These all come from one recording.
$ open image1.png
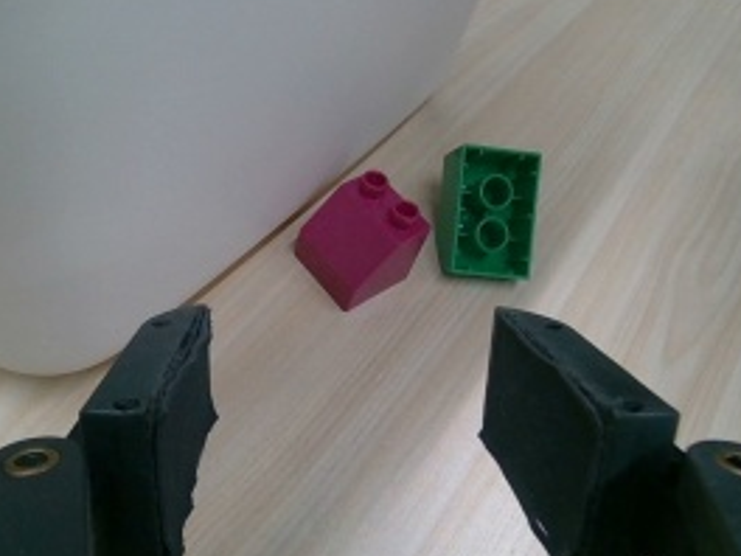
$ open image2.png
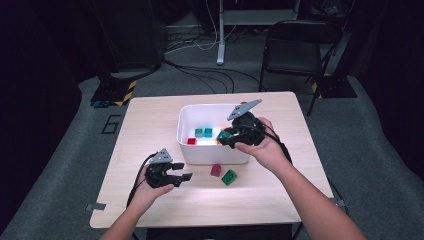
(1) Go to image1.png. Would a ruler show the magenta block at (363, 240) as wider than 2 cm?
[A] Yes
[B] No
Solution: [A]
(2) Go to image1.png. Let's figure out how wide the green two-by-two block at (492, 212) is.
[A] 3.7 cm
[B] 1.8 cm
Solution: [A]
